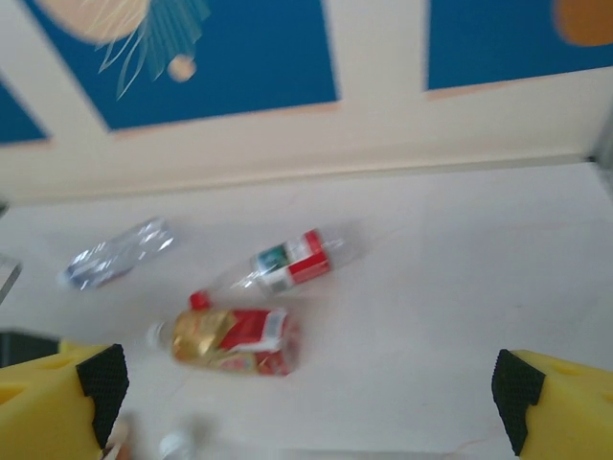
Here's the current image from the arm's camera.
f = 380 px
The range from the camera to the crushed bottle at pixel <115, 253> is 579 millimetres.
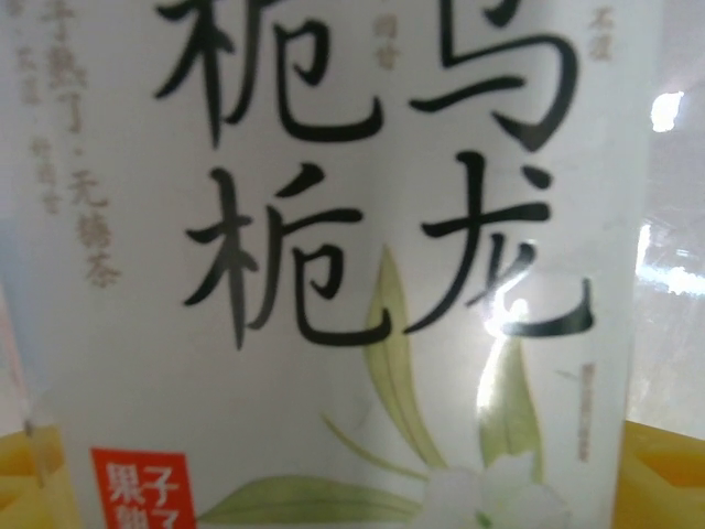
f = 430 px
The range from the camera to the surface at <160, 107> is 34 millimetres.
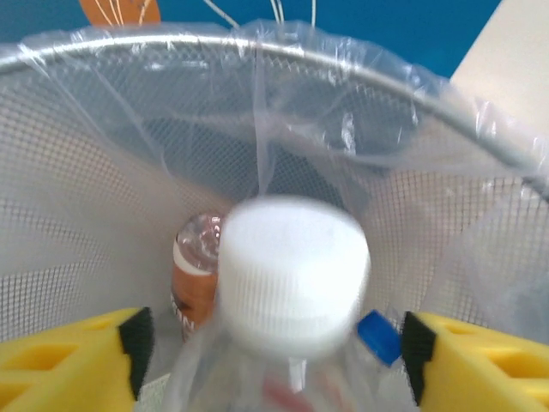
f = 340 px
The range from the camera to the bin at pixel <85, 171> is 160 millimetres.
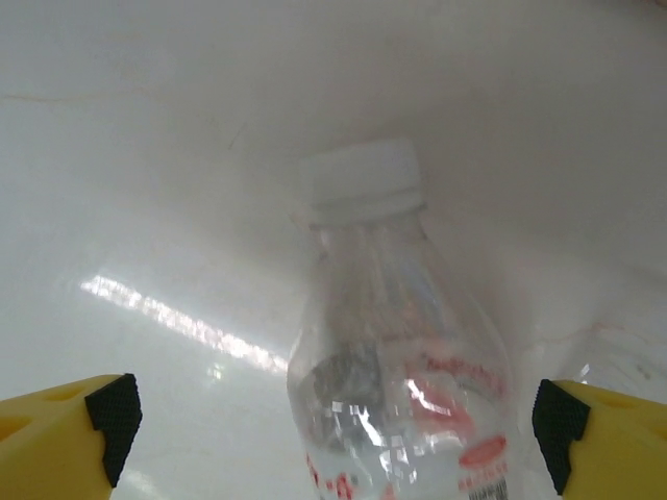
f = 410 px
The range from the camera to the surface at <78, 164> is 150 millimetres.
